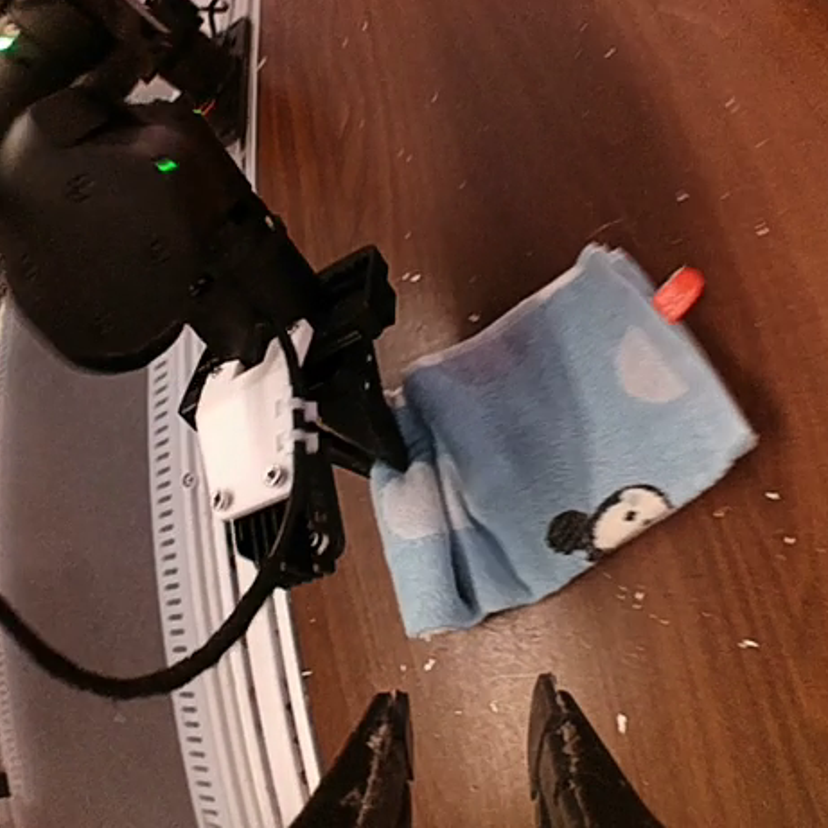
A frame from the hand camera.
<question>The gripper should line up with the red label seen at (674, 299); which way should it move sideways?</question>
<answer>Right.</answer>
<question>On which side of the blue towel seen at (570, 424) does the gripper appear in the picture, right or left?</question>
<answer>Left.</answer>
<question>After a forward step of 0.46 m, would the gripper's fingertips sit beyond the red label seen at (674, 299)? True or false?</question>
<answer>True.</answer>
